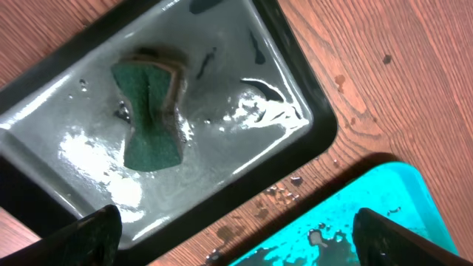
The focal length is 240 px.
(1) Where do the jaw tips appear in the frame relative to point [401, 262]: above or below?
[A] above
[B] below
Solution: A
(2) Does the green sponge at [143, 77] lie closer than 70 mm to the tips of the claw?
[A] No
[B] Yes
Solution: A
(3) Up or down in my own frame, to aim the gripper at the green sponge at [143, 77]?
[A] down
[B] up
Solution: B
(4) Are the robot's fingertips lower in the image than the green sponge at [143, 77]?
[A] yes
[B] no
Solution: A
